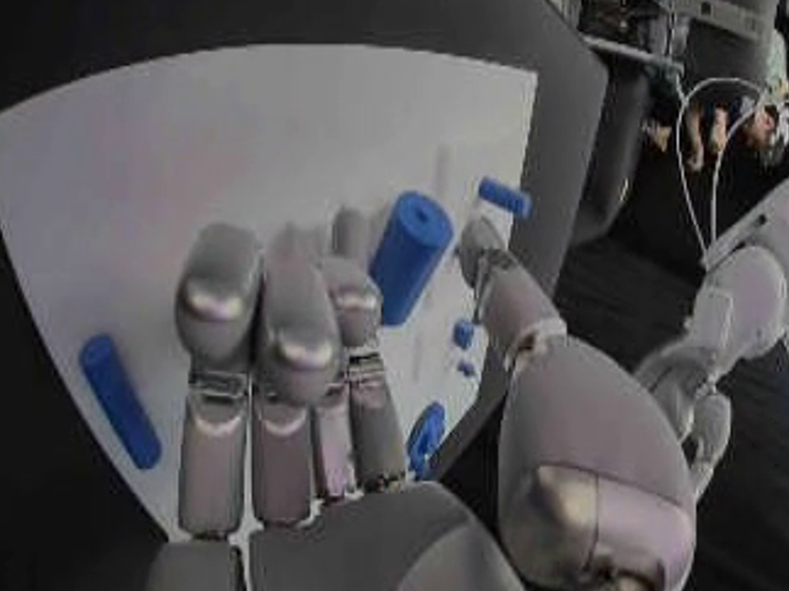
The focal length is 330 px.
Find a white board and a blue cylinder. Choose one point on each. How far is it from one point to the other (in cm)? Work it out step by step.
White board: pixel (179, 145), depth ~ 9.5 cm
Blue cylinder: pixel (416, 235), depth ~ 16.1 cm
Difference in the image plane ~ 8.8 cm
Depth difference = 16.1 - 9.5 = 6.6 cm
Straight-line distance = sqrt(difference in the image plane**2 + depth difference**2) = sqrt(8.8**2 + 6.6**2) = 11.0 cm
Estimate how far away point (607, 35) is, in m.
0.943
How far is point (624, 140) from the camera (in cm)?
110.4
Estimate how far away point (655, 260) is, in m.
2.503
